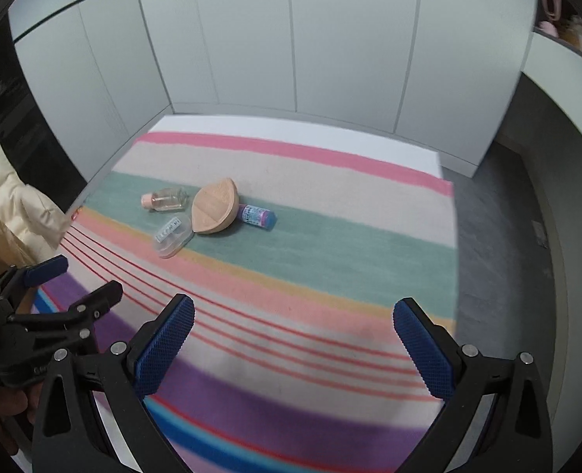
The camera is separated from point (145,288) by 8.8 in.
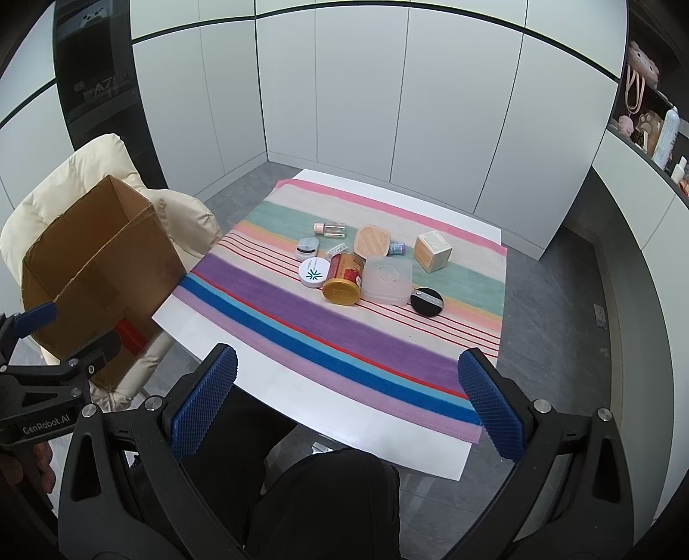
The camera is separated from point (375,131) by 46.1 in.
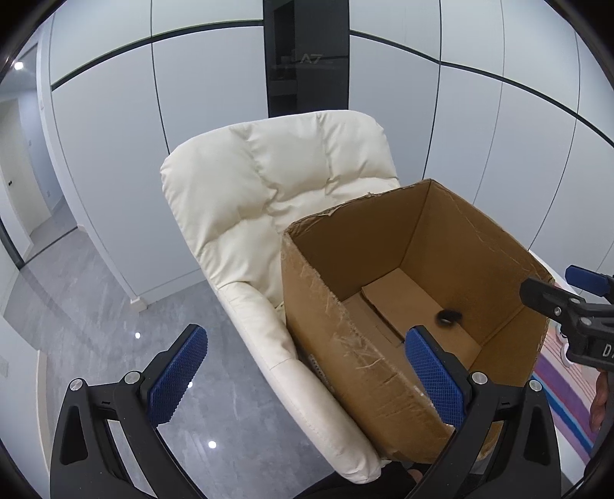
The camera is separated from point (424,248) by 16.4 in.
